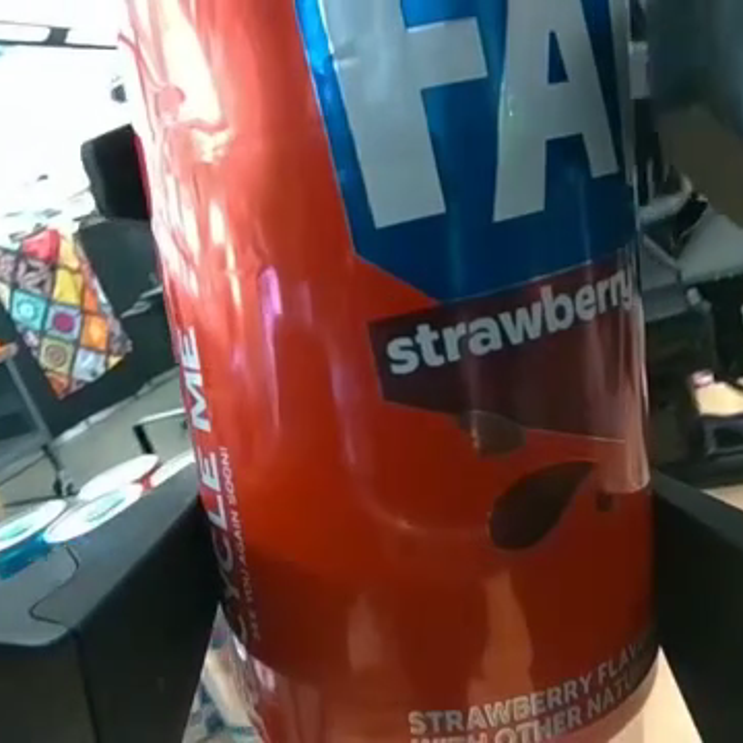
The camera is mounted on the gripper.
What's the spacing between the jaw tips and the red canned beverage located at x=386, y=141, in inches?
2.4 inches

